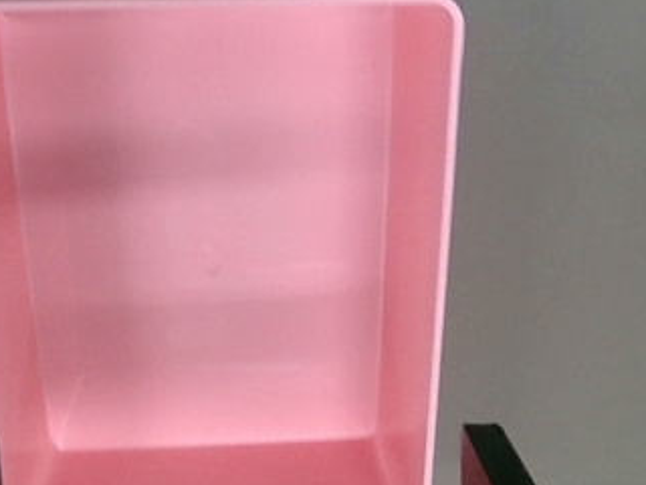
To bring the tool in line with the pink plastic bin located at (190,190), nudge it left.
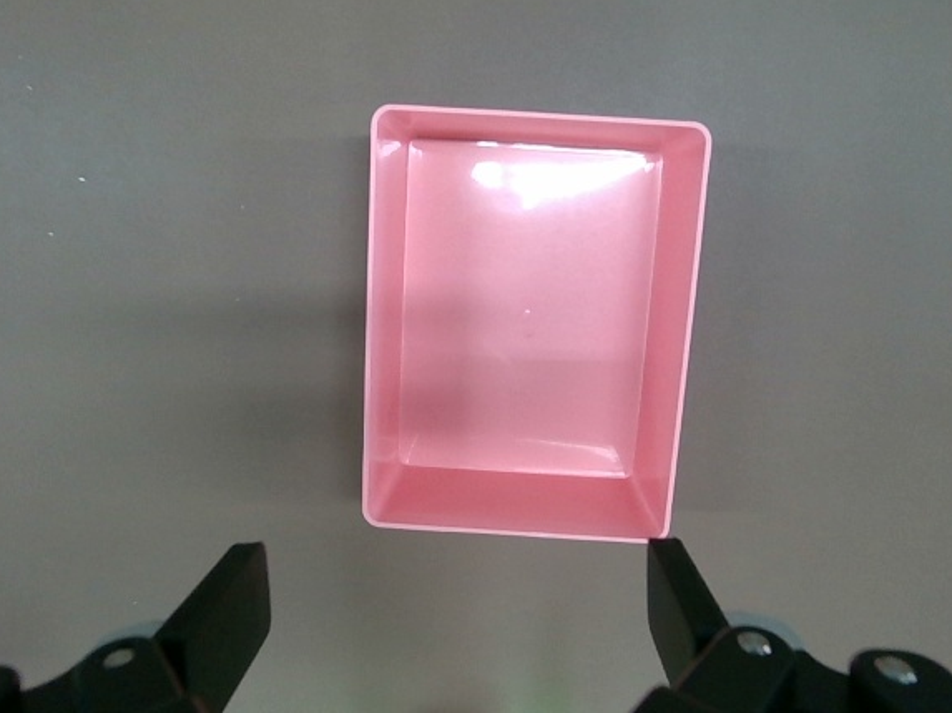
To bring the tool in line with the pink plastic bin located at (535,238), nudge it right.
